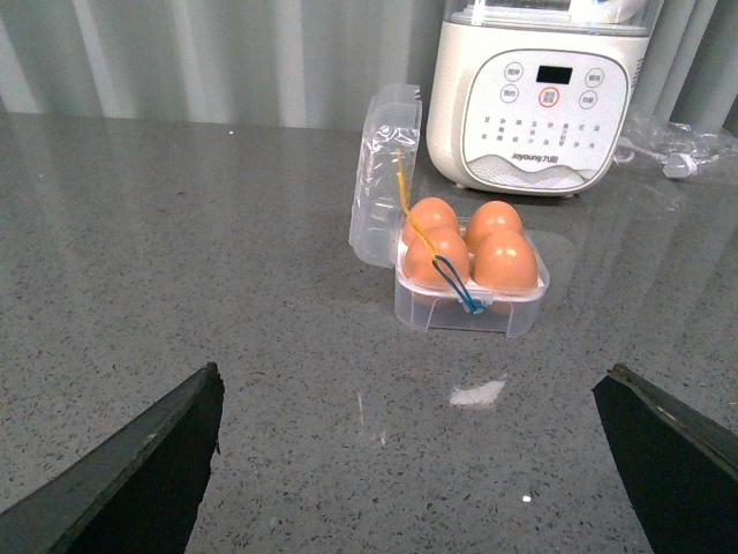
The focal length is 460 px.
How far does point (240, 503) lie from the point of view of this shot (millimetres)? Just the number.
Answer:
199
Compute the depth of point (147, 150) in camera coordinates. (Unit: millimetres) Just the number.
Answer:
613
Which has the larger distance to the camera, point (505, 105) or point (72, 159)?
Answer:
point (72, 159)
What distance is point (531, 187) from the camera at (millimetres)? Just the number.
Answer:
479
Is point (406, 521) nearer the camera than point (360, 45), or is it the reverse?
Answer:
point (406, 521)
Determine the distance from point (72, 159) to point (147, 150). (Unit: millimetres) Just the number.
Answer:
89
